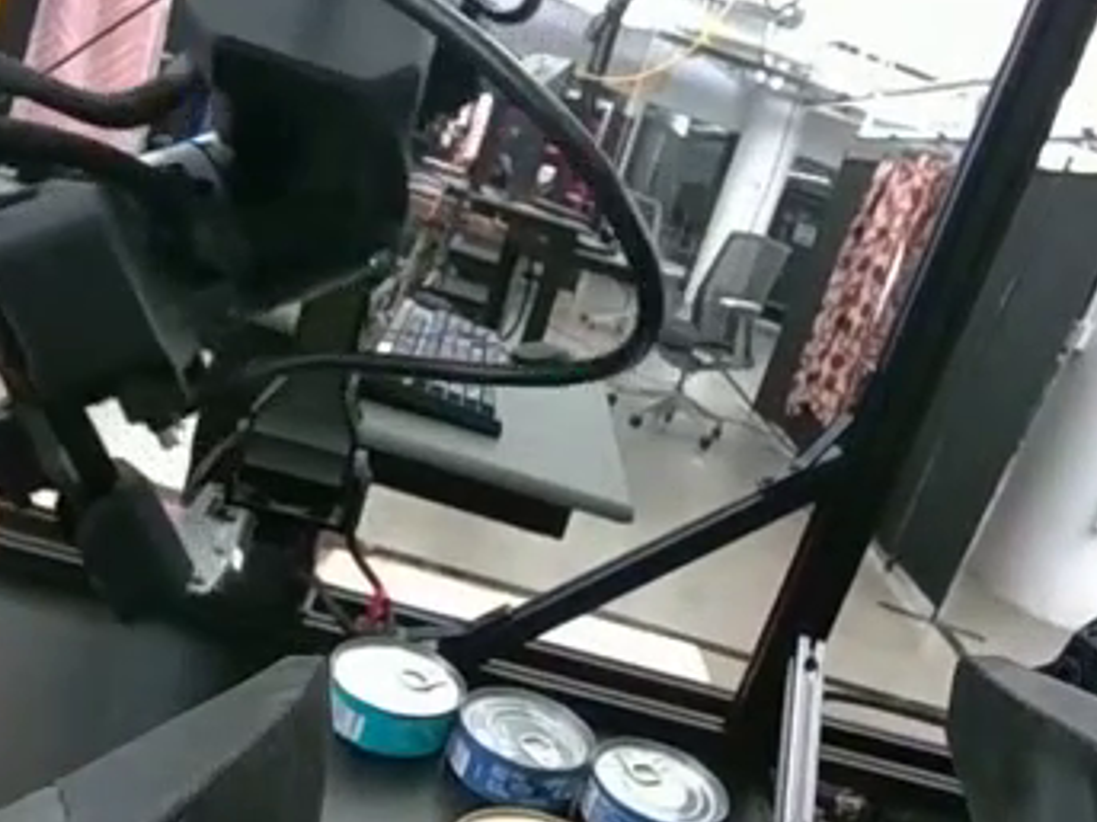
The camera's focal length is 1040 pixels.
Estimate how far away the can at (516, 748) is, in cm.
61.5
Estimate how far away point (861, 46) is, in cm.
503.5
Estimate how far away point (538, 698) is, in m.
0.68
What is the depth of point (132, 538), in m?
0.30
